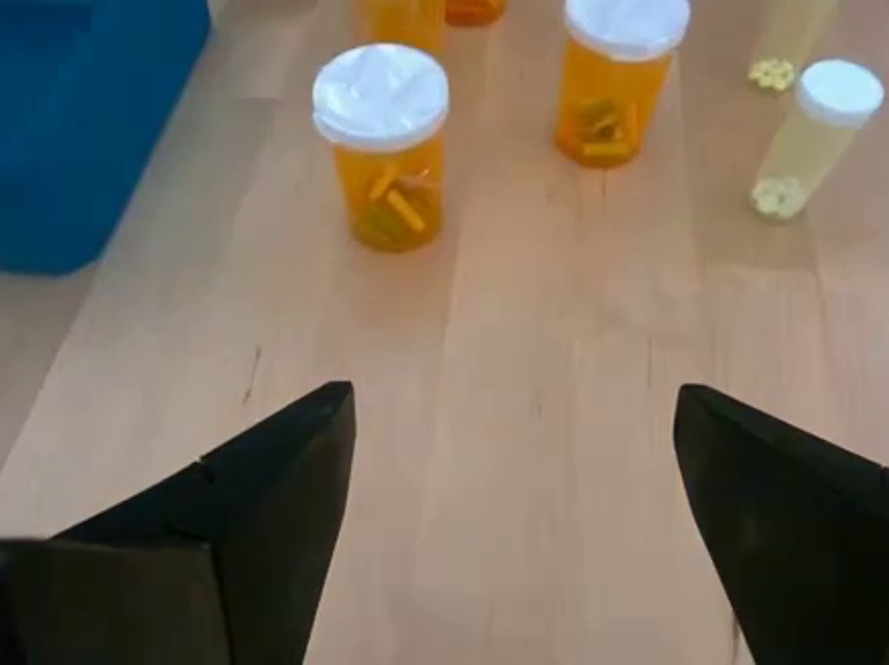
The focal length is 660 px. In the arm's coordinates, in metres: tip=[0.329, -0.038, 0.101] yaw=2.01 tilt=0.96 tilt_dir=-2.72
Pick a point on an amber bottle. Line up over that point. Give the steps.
Amber bottle: at (382, 146)
Where the gripper would land: (480, 577)
Error right in the picture ~ -0.033 m
Error up in the picture ~ 0.117 m
Picture right, in the arm's axes = (cos(yaw), sin(yaw)) = (cos(2.01), sin(2.01)) = (-0.425, 0.905)
Picture up, in the arm's axes = (-sin(yaw), cos(yaw)) = (-0.905, -0.425)
Move = error right * picture right + error up * picture up = -0.033 * (-0.425, 0.905) + 0.117 * (-0.905, -0.425) = (-0.092, -0.080) m
Goal = tip + move = (0.329, -0.038) + (-0.092, -0.080) = (0.237, -0.118) m
Distance to move = sqrt((-0.092)**2 + (-0.080)**2) = 0.122 m
Lined up to begin with (within 0.02 m)? 0.122 >= 0.02, so no
